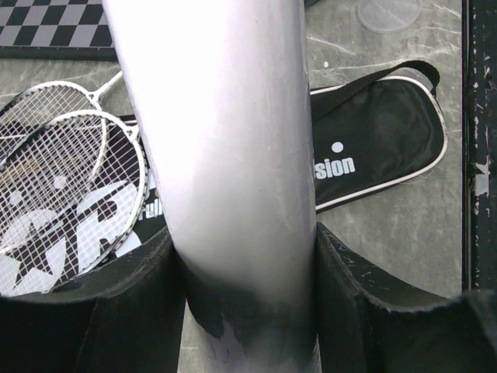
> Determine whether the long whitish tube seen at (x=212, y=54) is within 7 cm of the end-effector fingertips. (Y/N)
N
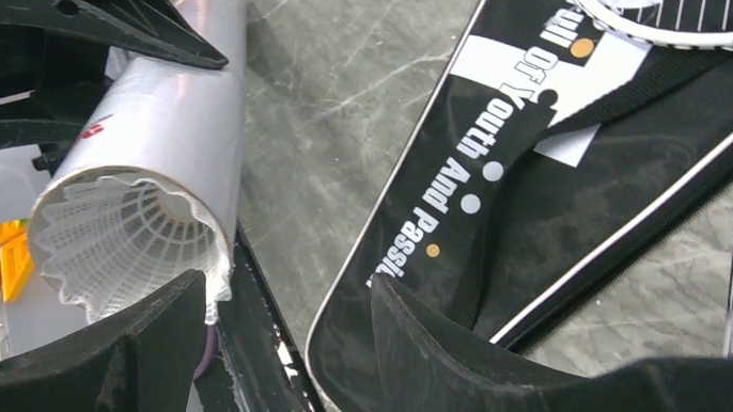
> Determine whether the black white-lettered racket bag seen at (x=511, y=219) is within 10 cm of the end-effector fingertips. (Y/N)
N
